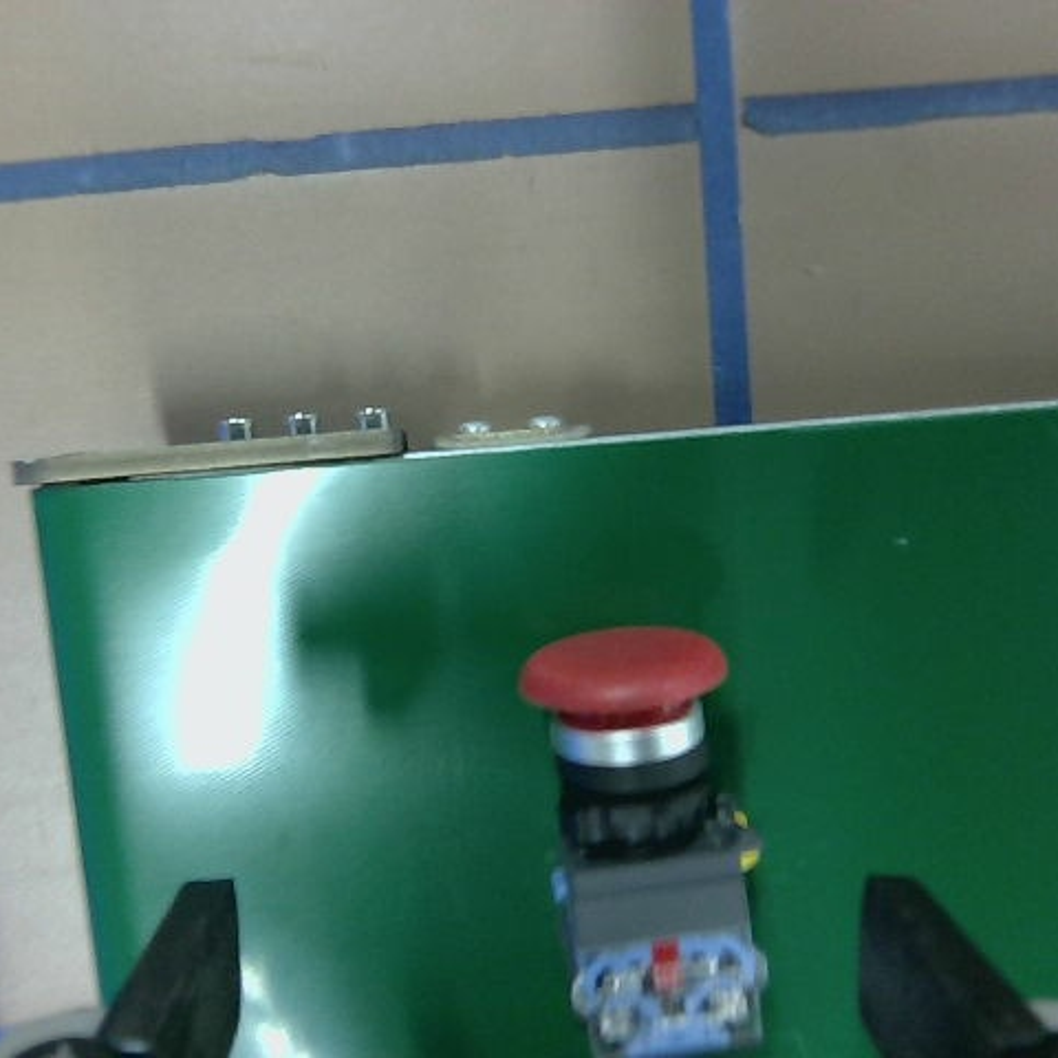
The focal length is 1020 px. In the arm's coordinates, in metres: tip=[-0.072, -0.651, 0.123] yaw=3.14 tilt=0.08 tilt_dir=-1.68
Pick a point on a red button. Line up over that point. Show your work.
Red button: at (613, 677)
Going straight down, the gripper lands at: (538, 792)
Gap right in the image ~ 0.015 m
Gap up in the image ~ 0.027 m
Image right, in the arm's axes = (cos(yaw), sin(yaw)) = (cos(3.14), sin(3.14)) = (-1.000, 0.002)
Image up, in the arm's axes = (-sin(yaw), cos(yaw)) = (-0.002, -1.000)
Move = gap right * image right + gap up * image up = 0.015 * (-1.000, 0.002) + 0.027 * (-0.002, -1.000) = (-0.015, -0.027) m
New position = tip + move = (-0.072, -0.651) + (-0.015, -0.027) = (-0.087, -0.678) m
Length of the move = sqrt((-0.015)**2 + (-0.027)**2) = 0.031 m
Lined up before the move (within 0.02 m)? 0.031 >= 0.02, so no
